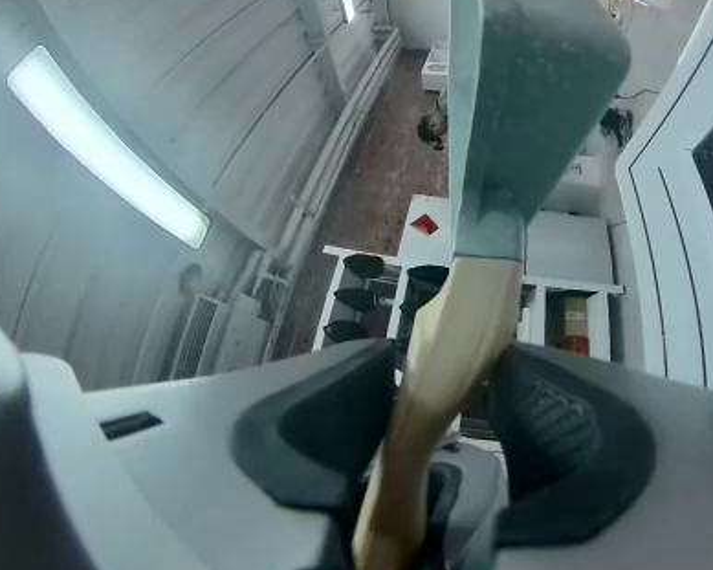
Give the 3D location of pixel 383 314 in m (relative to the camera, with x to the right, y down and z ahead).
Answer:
(0.212, 0.236, 2.267)

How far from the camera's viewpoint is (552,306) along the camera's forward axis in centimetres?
158.5

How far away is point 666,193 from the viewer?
0.238 m

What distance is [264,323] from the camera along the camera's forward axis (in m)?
2.374

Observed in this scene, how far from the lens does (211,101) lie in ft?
5.431

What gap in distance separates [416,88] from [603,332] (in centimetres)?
350.0

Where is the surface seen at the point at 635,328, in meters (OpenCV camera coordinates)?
(1.567, 0.385, 1.142)

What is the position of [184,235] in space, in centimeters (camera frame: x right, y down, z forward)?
(-92.5, -21.4, 144.7)

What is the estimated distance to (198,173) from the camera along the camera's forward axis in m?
1.802

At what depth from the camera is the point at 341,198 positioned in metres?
2.814

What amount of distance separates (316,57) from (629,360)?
3.456 m

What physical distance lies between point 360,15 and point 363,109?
145.2cm

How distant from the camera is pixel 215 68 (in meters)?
1.548

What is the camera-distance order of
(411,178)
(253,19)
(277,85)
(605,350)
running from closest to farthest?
(605,350)
(253,19)
(277,85)
(411,178)

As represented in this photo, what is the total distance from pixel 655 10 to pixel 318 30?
2818 millimetres

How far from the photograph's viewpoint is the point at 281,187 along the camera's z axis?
266.2 centimetres

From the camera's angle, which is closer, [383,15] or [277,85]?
[277,85]

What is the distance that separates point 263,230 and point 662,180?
271.6 cm

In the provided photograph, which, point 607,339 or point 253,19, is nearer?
point 607,339

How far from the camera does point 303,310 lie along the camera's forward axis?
2581mm

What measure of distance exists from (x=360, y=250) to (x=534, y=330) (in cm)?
163.4

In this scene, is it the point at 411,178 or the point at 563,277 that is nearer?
the point at 563,277

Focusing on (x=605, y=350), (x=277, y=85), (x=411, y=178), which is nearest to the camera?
(x=605, y=350)
